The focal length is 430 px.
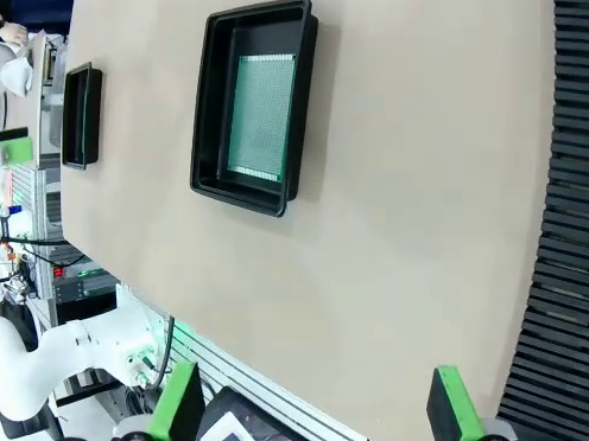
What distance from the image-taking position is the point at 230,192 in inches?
16.03

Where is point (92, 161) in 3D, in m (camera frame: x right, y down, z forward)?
(-0.352, -0.107, 0.680)

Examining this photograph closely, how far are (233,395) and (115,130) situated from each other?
49.6cm

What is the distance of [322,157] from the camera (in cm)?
36.1

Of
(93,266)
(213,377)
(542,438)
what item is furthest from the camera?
(93,266)

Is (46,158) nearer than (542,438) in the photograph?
No

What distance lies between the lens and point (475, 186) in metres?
0.272

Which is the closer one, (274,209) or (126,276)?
(274,209)

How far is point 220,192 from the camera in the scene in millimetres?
415

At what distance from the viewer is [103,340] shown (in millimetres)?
816

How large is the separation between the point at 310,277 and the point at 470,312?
15.2 cm

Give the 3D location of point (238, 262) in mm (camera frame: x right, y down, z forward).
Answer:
(-61, 45, 451)

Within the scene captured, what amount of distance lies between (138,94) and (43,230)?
142.4 cm

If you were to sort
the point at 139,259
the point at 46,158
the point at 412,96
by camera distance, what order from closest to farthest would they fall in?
the point at 412,96 < the point at 139,259 < the point at 46,158

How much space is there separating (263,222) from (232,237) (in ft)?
0.178

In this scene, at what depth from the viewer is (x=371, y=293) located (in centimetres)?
33.9

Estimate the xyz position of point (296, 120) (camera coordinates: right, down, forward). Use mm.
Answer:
(1, -85, 352)

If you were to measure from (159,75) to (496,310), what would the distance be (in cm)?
48.9

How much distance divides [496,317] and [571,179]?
110mm

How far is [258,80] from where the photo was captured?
0.403m

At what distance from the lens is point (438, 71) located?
282mm

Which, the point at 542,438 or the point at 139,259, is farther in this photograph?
the point at 139,259

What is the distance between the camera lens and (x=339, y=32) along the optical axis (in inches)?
13.24
